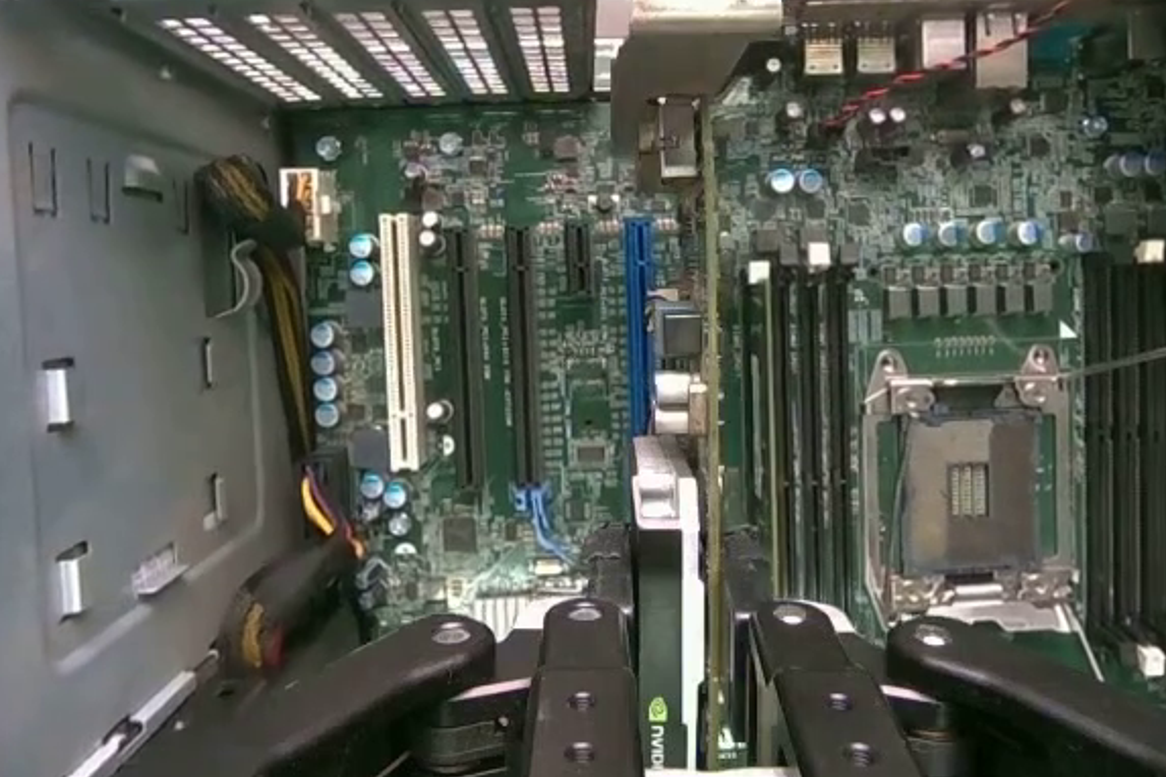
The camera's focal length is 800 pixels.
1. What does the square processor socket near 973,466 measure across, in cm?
4.8
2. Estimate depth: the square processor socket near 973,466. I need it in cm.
28.6
